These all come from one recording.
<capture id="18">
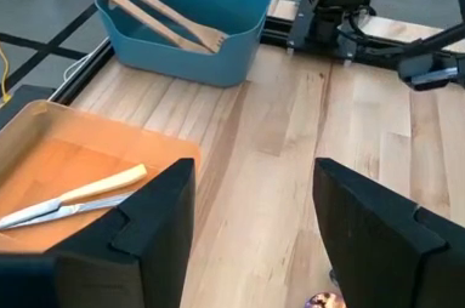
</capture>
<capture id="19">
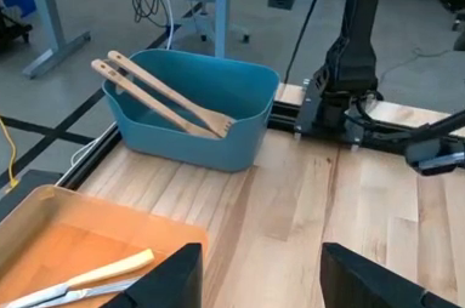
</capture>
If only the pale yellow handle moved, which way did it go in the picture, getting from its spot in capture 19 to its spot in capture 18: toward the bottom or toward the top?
toward the top

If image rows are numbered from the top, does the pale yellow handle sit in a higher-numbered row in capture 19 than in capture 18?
yes

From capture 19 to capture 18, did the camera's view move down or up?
down

